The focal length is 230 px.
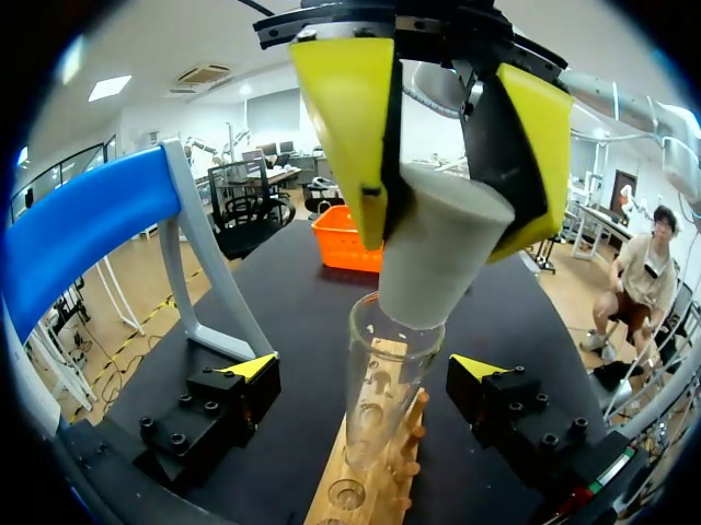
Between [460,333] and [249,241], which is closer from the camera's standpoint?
[460,333]

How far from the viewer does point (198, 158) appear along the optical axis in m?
2.26

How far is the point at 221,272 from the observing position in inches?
7.71

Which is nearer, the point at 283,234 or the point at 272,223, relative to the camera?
the point at 283,234

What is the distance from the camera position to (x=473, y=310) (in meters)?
0.36

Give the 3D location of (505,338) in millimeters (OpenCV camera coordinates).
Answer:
(226, 103, 303)

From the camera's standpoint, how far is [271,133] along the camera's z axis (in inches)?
185.37

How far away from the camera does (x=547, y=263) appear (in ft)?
6.79

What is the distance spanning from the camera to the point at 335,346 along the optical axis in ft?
0.98

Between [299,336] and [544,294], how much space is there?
0.51m

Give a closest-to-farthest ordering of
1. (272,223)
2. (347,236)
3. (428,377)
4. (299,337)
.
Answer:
(428,377) → (299,337) → (347,236) → (272,223)

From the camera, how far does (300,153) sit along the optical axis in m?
4.69

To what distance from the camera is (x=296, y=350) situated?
0.29 meters

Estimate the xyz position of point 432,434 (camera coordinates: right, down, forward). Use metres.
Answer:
(0.074, 0.169, 0.191)

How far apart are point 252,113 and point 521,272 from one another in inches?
257.54

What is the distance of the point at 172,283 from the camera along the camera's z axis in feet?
0.72

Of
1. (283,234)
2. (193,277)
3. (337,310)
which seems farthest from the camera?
(193,277)

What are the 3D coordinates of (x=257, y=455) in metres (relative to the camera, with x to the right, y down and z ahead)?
(-0.103, 0.184, 0.162)

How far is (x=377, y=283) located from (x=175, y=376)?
0.37 meters

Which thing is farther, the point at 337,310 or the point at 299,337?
the point at 337,310

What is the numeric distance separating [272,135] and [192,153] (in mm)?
3514

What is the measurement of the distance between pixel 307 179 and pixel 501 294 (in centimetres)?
519.2

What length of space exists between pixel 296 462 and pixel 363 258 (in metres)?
0.35
